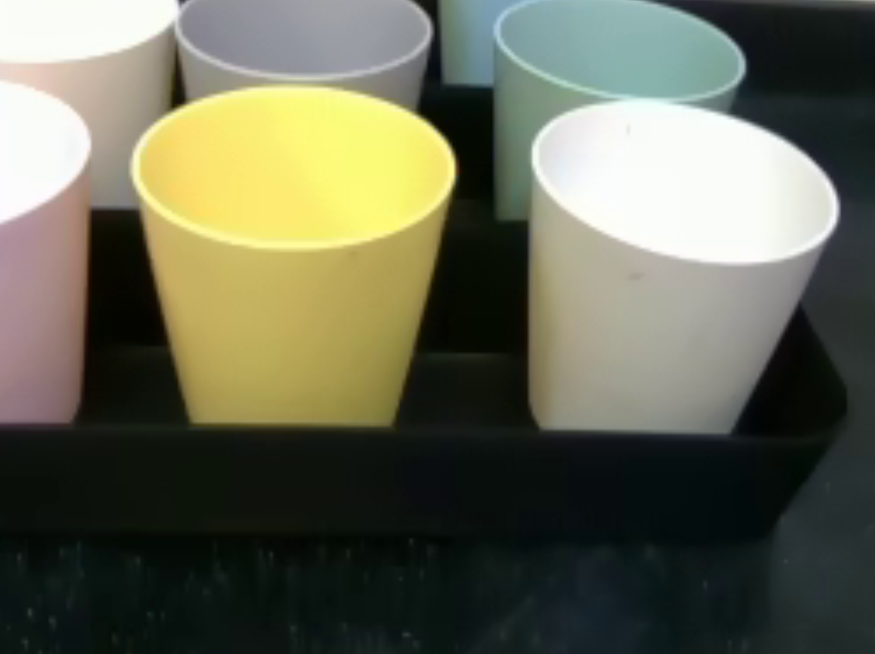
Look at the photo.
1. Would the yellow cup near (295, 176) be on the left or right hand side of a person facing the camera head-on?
right
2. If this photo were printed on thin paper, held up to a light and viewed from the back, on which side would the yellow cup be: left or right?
right
